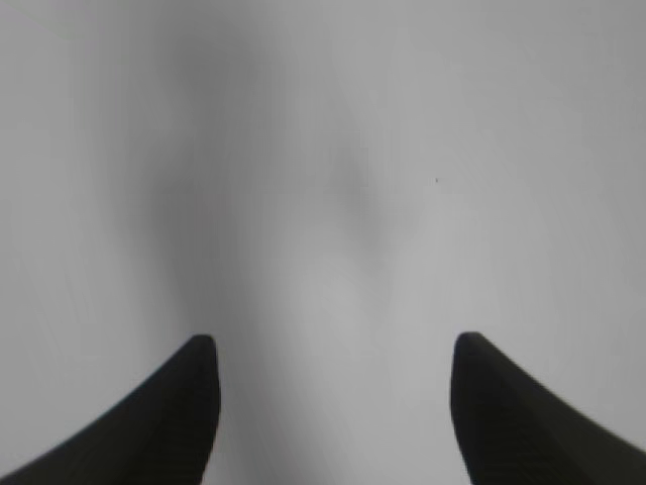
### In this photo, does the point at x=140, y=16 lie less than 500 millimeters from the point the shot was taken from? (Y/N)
Y

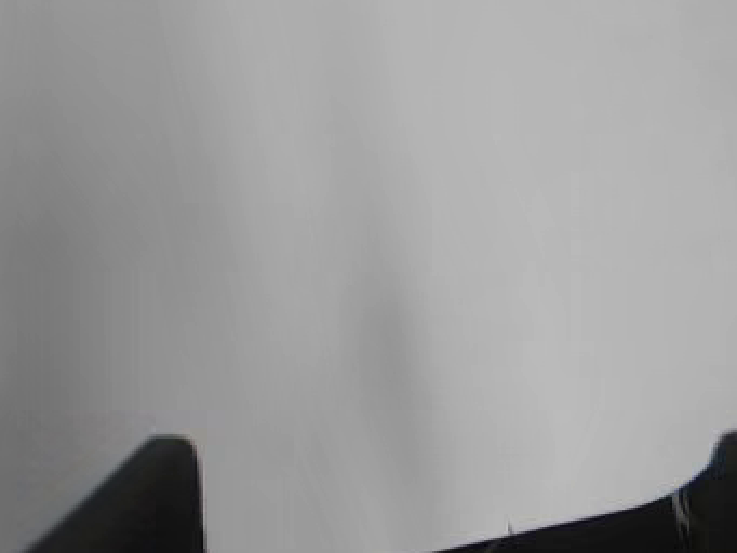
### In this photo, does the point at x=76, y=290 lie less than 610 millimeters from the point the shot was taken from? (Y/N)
Y

